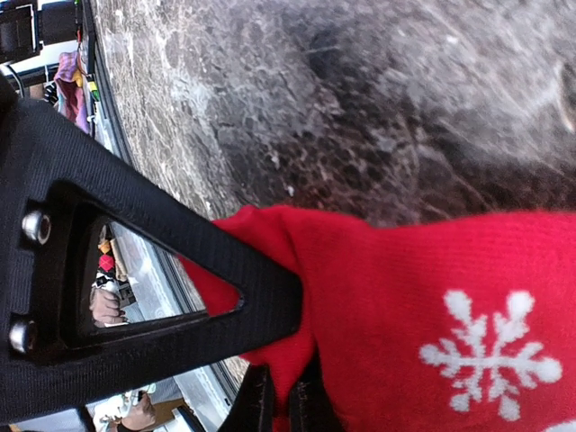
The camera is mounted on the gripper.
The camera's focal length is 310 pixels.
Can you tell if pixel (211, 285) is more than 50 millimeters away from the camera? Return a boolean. True
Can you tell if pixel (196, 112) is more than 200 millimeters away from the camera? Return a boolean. False
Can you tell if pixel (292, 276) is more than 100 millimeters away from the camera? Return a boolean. False
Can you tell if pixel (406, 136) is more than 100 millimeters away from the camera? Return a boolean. False
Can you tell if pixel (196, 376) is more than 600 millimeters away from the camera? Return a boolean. False
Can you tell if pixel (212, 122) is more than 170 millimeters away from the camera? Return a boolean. False
